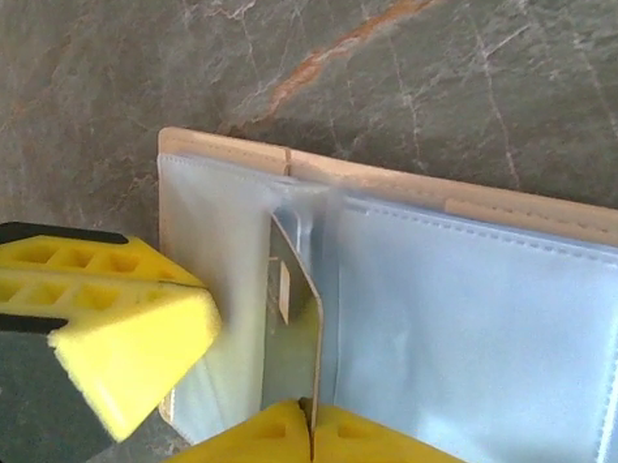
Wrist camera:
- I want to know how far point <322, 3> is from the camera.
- About 12.7 centimetres
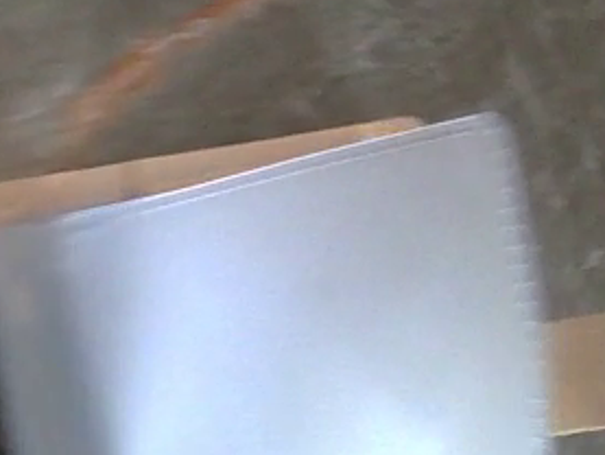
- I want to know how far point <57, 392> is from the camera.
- About 10.2 centimetres
